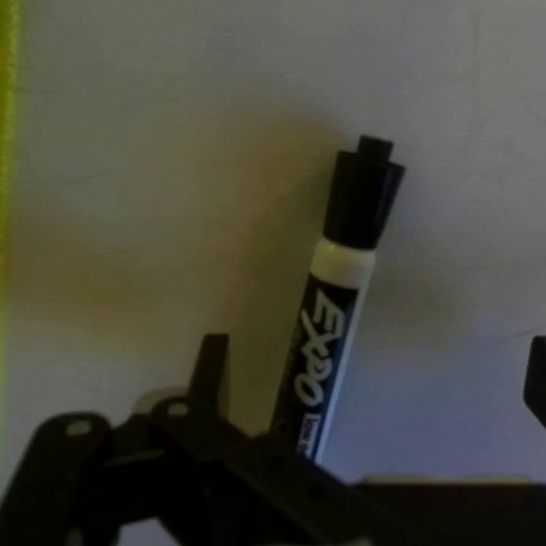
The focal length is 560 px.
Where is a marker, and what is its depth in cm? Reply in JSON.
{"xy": [365, 183], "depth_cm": 14.4}
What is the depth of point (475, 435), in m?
0.185
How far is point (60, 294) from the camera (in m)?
0.165
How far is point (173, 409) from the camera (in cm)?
11.4
